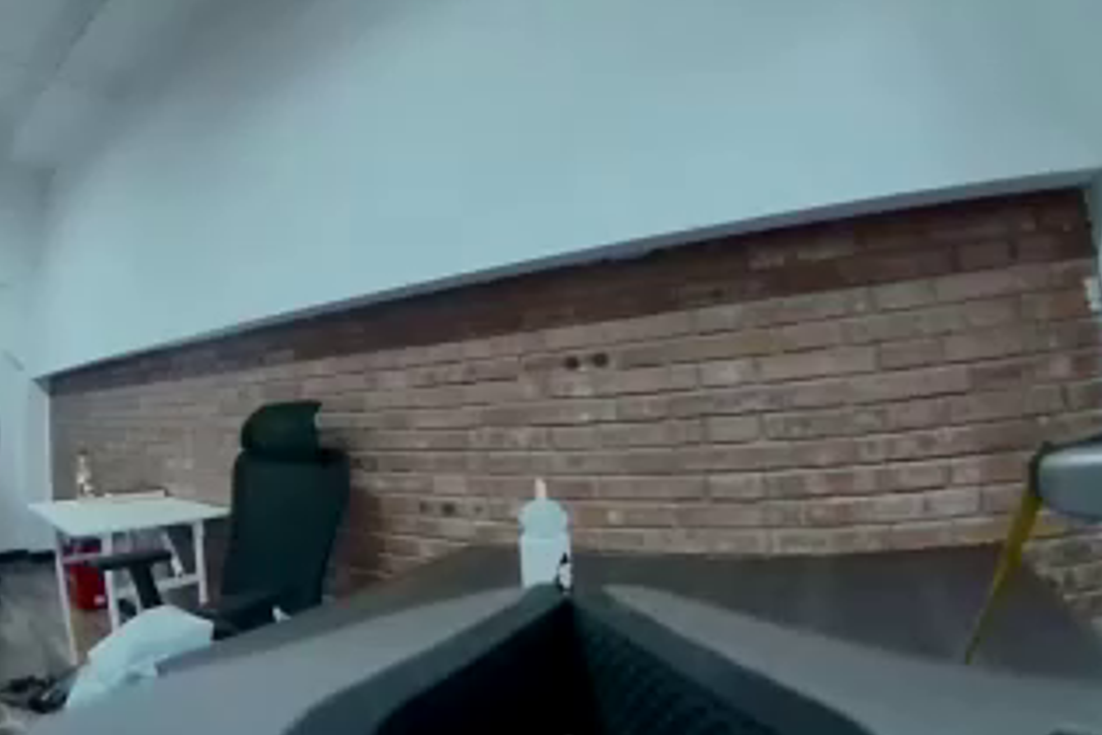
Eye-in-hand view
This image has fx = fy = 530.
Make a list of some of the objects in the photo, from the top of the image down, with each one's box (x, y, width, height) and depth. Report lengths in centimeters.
1. black chair: [94, 402, 256, 235], 138.4 cm
2. white plastic bottle: [518, 480, 52, 108], 84.3 cm

